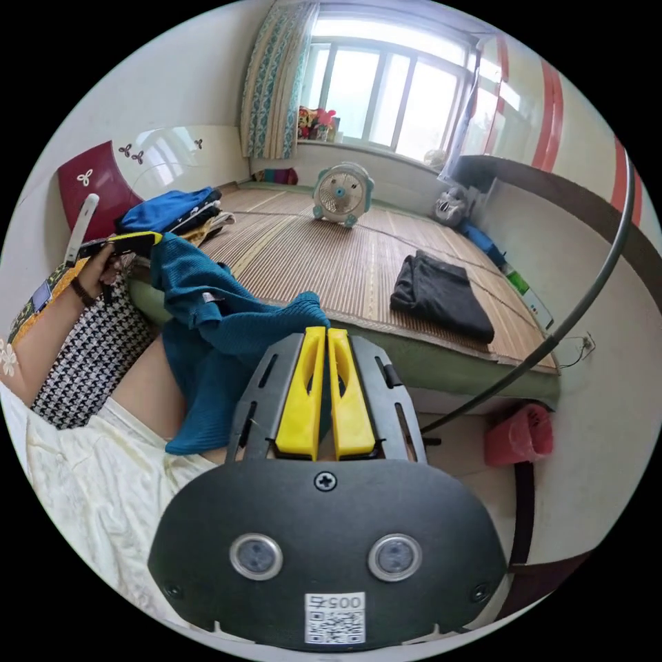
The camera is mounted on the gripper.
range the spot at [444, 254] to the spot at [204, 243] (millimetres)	1040
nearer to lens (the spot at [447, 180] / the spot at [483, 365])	spot at [483, 365]
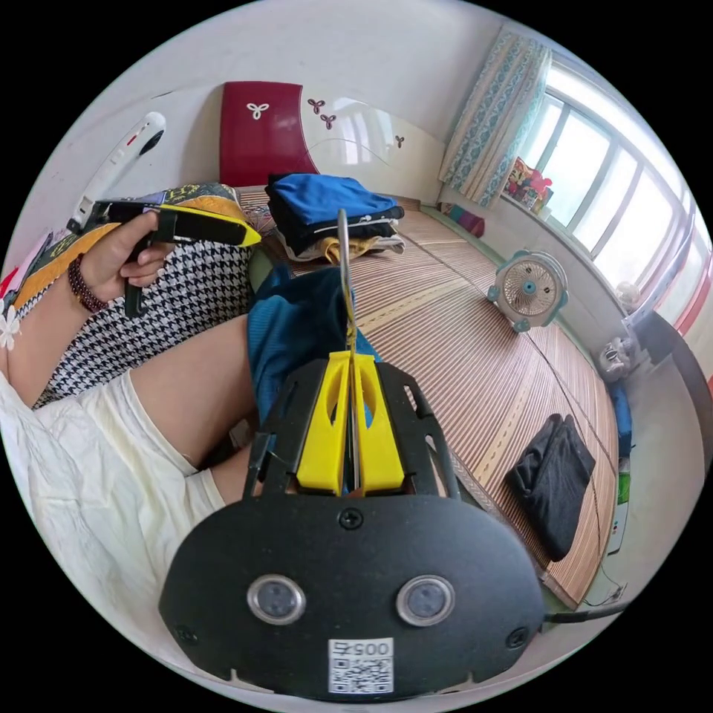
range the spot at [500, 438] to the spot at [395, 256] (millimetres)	628
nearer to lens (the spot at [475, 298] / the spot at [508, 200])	spot at [475, 298]
